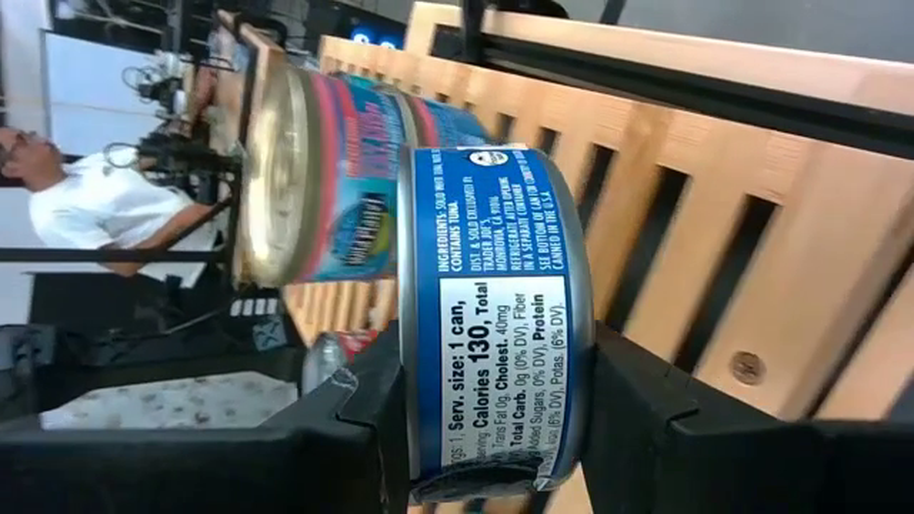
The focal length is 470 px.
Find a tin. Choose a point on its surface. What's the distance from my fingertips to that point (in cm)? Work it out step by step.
Where the fingertips would meet: pixel (499, 333), depth ≈ 10.9 cm
Tin: pixel (496, 297), depth ≈ 8.2 cm
Forward = object depth - fingertip depth = 8.2 - 10.9 = -2.7 cm
Right of the fingertips ≈ -0.3 cm
Down from the fingertips ≈ -1.1 cm
Straight-line distance = √(forward² + right² + down²) = √((-2.7)² + (-0.3)² + (-1.1)²) = 2.9 cm
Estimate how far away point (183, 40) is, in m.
2.132
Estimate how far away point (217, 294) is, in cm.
172.4
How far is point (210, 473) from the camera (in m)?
0.034
